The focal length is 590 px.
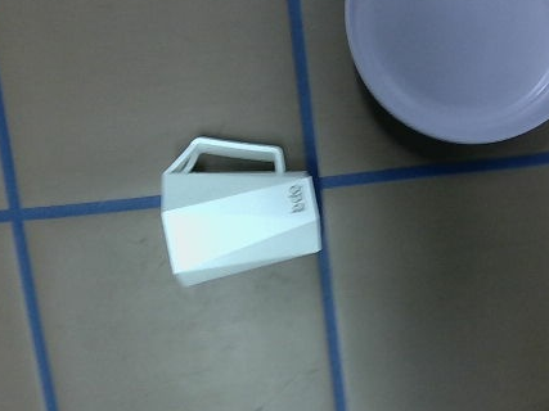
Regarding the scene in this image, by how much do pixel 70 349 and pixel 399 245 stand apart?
28.5 cm

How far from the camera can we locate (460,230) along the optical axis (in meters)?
0.484

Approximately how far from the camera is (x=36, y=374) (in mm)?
505

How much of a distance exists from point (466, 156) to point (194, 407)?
30.9 centimetres

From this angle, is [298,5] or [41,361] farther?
[41,361]

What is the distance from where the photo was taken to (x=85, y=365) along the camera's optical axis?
50.3 cm

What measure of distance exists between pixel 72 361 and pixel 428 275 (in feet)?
0.997

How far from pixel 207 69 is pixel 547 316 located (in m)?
0.349

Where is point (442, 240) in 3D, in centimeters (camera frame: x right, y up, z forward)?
(14.0, -2.9, 48.5)

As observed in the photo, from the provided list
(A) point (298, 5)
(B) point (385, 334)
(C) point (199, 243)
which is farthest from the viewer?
(B) point (385, 334)

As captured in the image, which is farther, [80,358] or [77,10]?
[80,358]

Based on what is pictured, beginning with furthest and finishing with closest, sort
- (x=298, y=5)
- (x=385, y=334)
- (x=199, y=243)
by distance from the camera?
(x=385, y=334), (x=298, y=5), (x=199, y=243)

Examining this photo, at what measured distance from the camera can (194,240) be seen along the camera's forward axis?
0.415m

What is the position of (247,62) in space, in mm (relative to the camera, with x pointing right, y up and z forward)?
(-21, 112, 472)

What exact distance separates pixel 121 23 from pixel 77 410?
0.318m

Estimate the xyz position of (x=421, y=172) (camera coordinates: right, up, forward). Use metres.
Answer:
(0.120, 0.027, 0.479)

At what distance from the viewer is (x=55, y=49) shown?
0.474 metres

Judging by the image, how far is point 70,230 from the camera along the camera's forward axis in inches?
19.28

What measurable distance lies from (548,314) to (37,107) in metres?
0.450

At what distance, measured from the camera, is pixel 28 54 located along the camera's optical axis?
47.5cm

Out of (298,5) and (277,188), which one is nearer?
(277,188)

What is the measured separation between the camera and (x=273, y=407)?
0.504 m

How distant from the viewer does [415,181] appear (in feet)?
1.575
